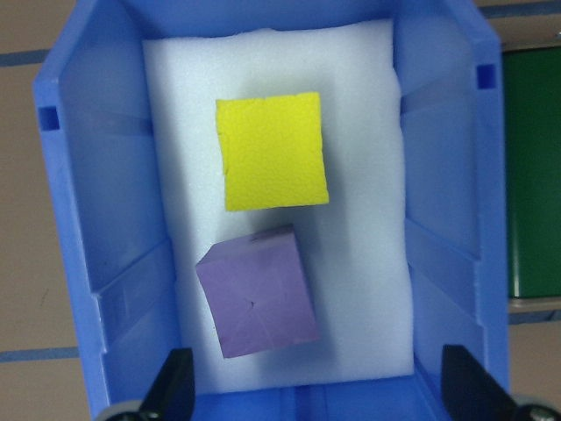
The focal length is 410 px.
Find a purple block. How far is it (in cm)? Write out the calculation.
Pixel: (258, 290)
Edges: (209, 306), (305, 281)
Span in the image = sqrt((305 - 209)^2 + (306 - 281)^2) = 99 px
Real span ≈ 5.8 cm
Distance = focal length * real span / span in the image = 410 * 5.8 / 99 = 24.0 cm
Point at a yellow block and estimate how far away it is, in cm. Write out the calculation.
Pixel: (272, 152)
Edges: (267, 97), (276, 207)
Span in the image = sqrt((276 - 267)^2 + (207 - 97)^2) = 110 px
Real span ≈ 5.9 cm
Distance = focal length * real span / span in the image = 410 * 5.9 / 110 = 22.0 cm
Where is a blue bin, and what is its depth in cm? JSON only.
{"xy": [88, 219], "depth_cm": 19.5}
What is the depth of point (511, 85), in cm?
23.2
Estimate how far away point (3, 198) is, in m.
0.326
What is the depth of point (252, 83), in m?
0.272
